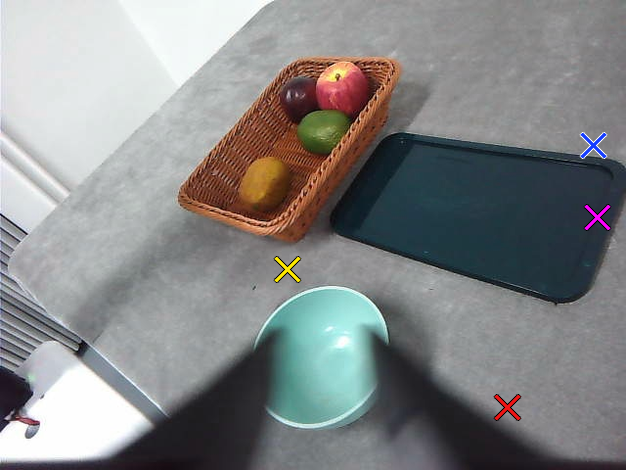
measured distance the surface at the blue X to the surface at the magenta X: 0.10 m
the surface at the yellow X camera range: 0.50 m
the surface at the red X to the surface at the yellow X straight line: 0.26 m
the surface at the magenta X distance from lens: 0.39 m
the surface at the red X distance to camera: 0.33 m
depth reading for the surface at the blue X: 0.45 m
